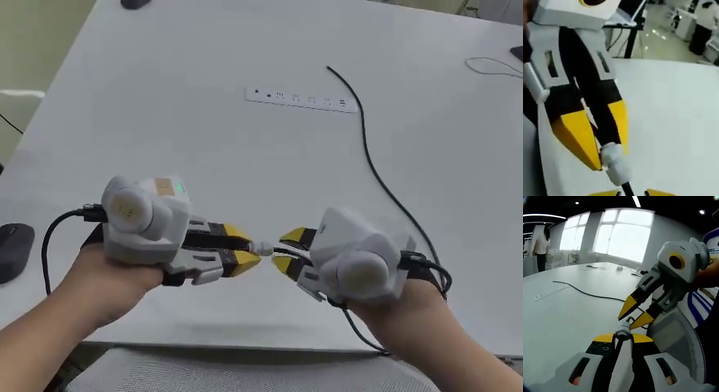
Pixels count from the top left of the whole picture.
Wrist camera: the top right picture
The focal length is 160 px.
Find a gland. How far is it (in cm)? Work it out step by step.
Pixel: (613, 159)
Endpoints: (607, 144), (624, 183)
Size in pixels = √((624 - 607)² + (183 - 144)²) = 43 px
Physical size ≈ 3.2 cm
Depth = focal length × physical size / size in pixels = 160 × 3.2 / 43 = 11.9 cm
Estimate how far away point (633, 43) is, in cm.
71.8
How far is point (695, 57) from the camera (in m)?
3.06
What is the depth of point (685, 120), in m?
0.44
